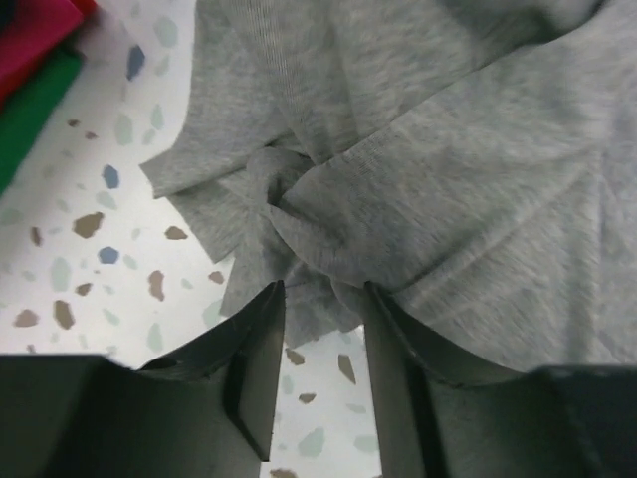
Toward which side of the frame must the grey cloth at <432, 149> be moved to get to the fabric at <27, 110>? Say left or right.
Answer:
left
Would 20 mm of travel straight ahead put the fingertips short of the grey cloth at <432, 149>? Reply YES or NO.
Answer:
YES
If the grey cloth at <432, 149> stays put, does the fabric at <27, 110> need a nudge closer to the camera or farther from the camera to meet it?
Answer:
closer
